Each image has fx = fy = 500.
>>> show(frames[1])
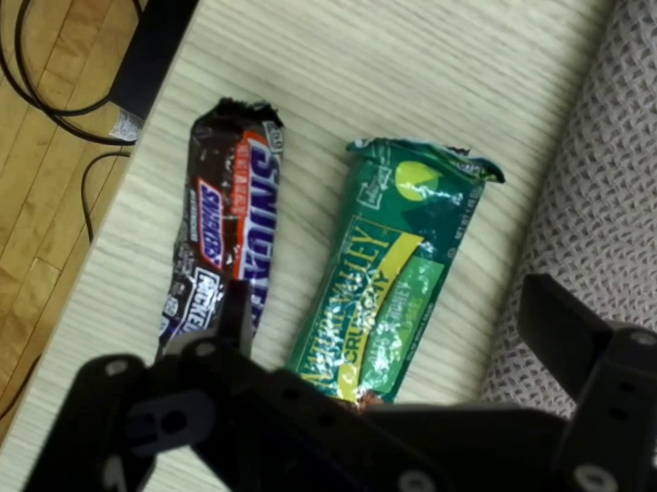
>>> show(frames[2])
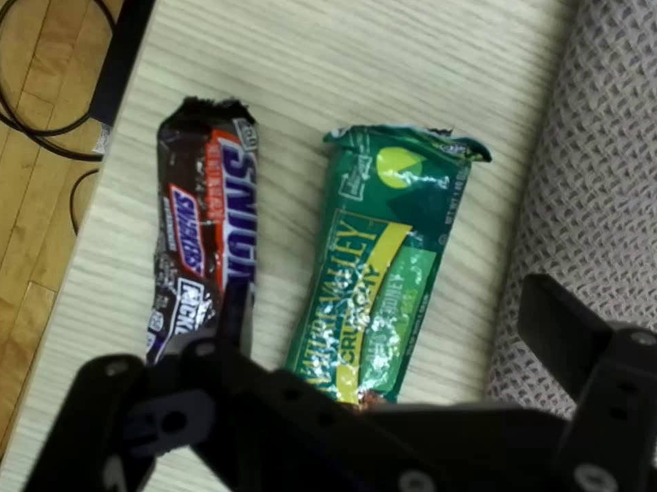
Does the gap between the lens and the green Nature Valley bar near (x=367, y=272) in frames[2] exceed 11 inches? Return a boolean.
False
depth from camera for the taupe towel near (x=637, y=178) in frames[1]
6.7 inches
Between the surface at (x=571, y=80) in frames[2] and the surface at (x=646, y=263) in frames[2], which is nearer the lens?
The surface at (x=571, y=80) in frames[2]
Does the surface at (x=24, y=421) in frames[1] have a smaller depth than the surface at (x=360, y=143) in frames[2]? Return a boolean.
False
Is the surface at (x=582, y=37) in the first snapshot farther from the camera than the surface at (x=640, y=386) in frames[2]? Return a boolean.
True
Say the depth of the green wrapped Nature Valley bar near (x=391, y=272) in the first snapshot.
6.7 inches
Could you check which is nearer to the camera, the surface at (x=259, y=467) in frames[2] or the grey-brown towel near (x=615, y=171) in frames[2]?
The surface at (x=259, y=467) in frames[2]
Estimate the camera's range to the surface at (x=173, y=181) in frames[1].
7.2 inches
